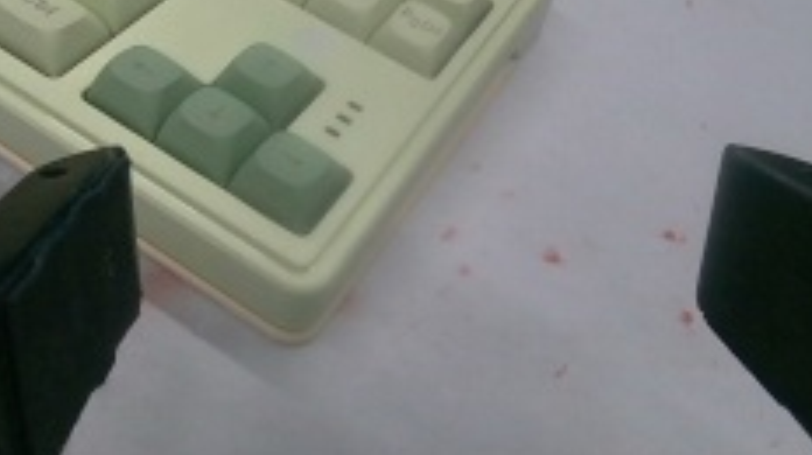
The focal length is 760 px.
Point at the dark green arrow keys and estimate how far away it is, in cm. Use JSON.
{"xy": [222, 120], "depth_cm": 15.6}
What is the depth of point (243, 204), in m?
0.15
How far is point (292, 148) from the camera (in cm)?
15.7
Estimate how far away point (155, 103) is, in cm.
15.8
